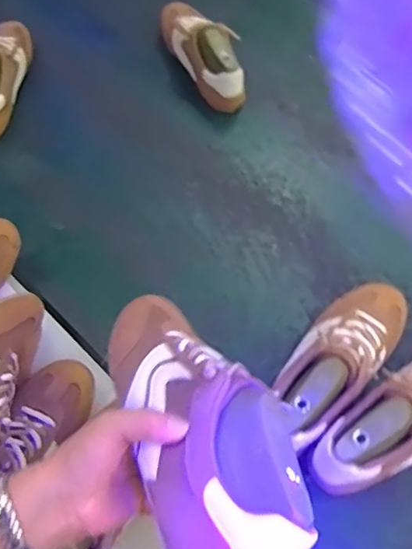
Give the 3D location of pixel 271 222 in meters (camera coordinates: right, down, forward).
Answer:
(0.099, -0.079, 0.858)

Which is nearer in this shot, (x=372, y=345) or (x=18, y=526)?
(x=18, y=526)

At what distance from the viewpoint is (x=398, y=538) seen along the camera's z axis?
0.670m

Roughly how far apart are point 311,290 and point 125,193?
0.315 meters

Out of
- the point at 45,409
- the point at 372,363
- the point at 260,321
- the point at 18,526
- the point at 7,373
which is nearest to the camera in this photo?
the point at 18,526

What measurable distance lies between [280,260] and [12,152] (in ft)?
1.558

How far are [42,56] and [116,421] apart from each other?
926 millimetres

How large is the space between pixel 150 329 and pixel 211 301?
12.31 inches

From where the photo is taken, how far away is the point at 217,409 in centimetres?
38.8

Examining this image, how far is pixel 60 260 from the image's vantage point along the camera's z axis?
33.08 inches

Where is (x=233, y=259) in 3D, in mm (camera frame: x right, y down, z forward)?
(39, -22, 815)

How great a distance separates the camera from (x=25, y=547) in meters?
0.373

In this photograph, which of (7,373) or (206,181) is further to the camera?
(206,181)

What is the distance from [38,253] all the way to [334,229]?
45.0 centimetres

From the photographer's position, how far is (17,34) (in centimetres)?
99.6

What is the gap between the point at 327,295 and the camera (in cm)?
79.0

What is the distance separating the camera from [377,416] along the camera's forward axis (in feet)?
2.033

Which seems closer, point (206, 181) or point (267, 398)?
point (267, 398)

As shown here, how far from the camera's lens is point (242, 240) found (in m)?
0.832

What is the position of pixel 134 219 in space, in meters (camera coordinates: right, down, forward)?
(-0.109, -0.083, 0.842)

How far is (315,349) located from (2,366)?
35.3cm

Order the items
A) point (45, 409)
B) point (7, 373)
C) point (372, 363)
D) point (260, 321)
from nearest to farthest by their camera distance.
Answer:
point (7, 373)
point (45, 409)
point (372, 363)
point (260, 321)

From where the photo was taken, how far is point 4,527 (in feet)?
1.219
